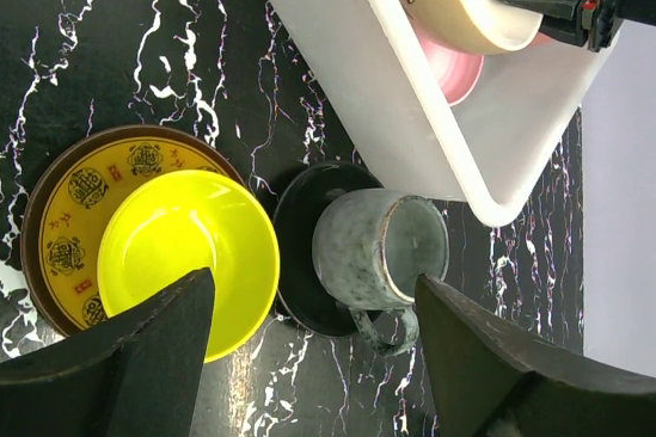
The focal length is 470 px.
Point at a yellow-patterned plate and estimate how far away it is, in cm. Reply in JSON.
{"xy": [75, 198], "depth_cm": 27.7}
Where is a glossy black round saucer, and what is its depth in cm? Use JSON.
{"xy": [328, 180], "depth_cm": 39.0}
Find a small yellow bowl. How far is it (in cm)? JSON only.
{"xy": [190, 220], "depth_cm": 30.8}
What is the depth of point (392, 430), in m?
0.451
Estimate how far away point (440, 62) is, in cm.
42.4
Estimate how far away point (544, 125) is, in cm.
42.7
